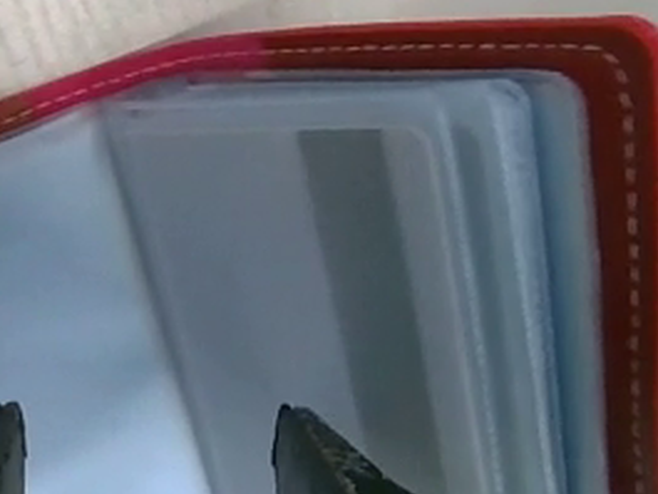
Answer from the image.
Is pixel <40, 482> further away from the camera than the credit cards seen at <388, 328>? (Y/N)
Y
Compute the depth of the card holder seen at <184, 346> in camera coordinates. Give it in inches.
6.4in
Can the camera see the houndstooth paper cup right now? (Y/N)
N
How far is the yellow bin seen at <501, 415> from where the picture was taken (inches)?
not visible
